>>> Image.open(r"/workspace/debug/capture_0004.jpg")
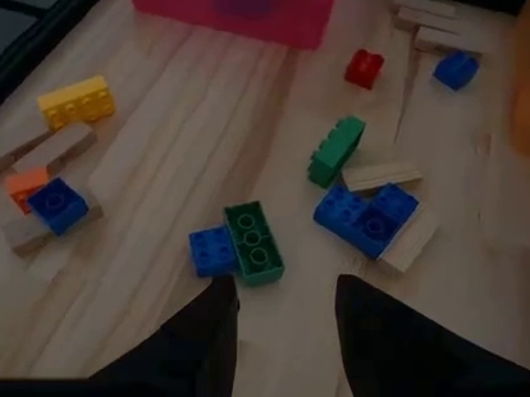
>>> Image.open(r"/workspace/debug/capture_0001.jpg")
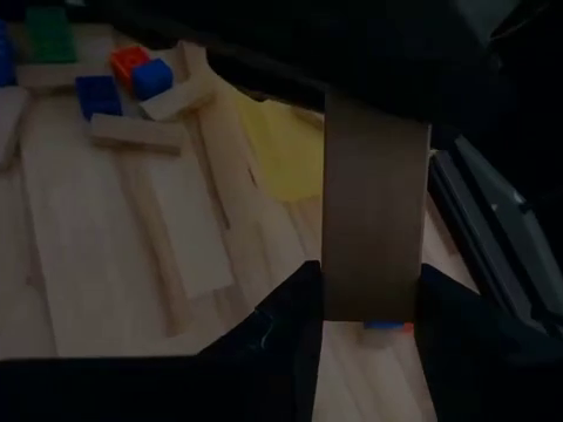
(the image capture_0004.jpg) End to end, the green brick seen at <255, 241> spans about 6.8 centimeters.
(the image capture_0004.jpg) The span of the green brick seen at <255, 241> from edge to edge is 3.1 centimeters.
